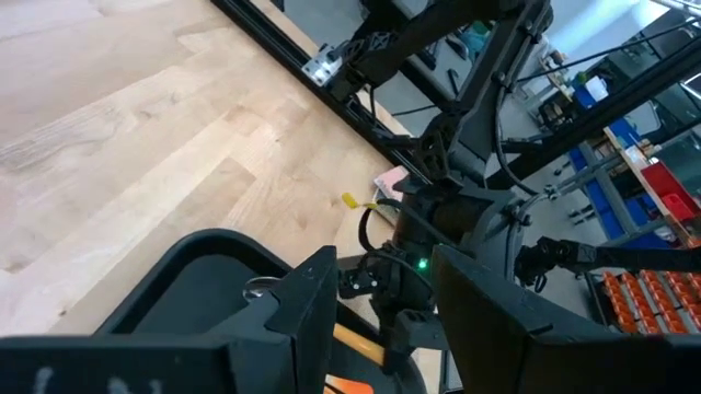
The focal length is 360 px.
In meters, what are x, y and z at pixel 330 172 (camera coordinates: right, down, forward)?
(-0.039, -0.047, 0.595)

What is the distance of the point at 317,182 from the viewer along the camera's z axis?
562mm

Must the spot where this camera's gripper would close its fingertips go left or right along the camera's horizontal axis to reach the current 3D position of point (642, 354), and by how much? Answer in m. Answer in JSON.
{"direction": "right", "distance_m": 0.020}

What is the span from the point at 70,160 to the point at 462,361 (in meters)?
0.403

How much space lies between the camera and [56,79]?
0.375 meters

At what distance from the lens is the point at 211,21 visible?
610 mm

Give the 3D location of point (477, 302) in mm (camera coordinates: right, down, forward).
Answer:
(26, 21, 74)

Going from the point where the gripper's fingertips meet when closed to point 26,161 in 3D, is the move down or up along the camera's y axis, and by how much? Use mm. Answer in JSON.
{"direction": "up", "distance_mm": 54}

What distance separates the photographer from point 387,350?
38.7 cm

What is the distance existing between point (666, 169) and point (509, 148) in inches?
163.71

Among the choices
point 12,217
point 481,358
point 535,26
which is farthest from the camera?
point 535,26

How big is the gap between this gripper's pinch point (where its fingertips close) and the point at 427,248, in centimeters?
26.3

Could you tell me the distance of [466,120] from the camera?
365mm

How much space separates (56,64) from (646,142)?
19.602 ft

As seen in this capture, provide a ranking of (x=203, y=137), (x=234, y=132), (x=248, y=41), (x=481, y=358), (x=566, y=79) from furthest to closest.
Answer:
(x=566, y=79) → (x=248, y=41) → (x=234, y=132) → (x=203, y=137) → (x=481, y=358)

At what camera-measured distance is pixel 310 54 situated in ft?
2.436

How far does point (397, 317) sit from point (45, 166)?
35.5 centimetres

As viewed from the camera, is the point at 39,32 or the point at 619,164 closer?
the point at 39,32

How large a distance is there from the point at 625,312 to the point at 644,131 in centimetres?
283.3

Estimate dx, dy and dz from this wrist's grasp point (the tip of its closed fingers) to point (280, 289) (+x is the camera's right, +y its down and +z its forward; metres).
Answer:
(-0.025, -0.001, -0.036)

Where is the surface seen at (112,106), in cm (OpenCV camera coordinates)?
(-27.5, -10.7, 40.0)

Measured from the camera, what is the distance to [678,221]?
11.129ft

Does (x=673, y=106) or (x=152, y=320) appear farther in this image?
(x=673, y=106)

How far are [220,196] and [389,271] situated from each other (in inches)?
8.79

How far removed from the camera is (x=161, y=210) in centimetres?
37.3

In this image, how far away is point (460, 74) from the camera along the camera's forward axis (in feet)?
4.000
